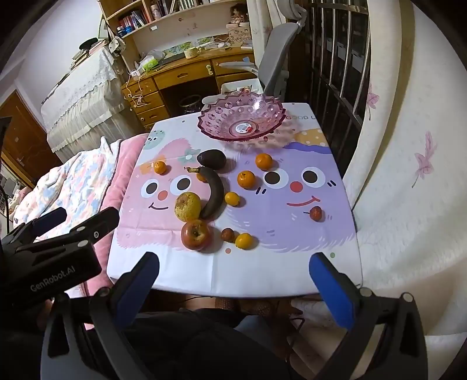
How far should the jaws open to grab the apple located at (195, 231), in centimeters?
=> Approximately 6.4 centimeters
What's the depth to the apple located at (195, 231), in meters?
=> Approximately 0.358 meters
